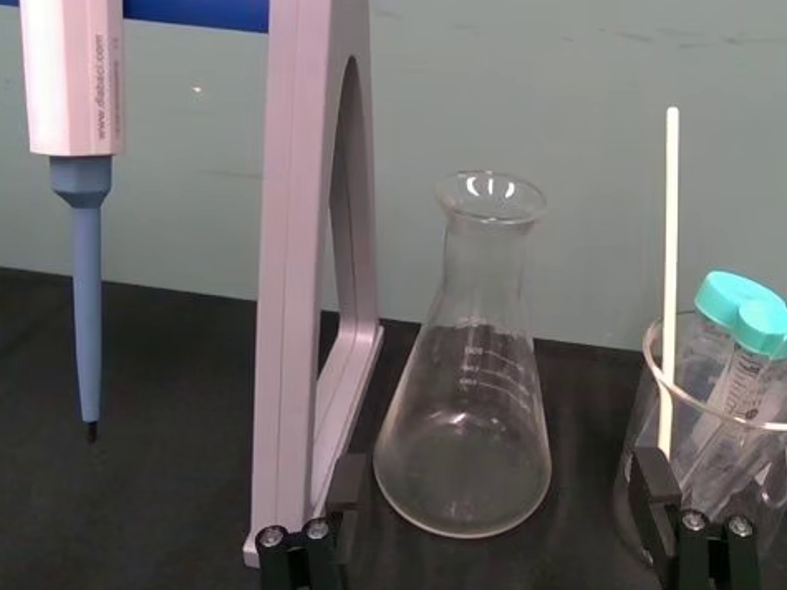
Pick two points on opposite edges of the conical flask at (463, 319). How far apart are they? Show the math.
Physical size ≈ 15.8 cm
Endpoints: (463, 173), (463, 537)
Size in pixels = 537 - 173 = 364 px
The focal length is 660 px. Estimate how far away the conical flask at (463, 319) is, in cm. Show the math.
Distance = focal length * physical size / size in pixels = 660 * 15.8 / 364 = 28.6 cm
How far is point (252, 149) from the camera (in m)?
0.675
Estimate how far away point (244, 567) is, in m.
0.269
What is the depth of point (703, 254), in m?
0.659
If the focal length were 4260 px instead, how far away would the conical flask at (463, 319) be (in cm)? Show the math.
Distance = focal length * physical size / size in pixels = 4260 * 15.8 / 364 = 184.9 cm
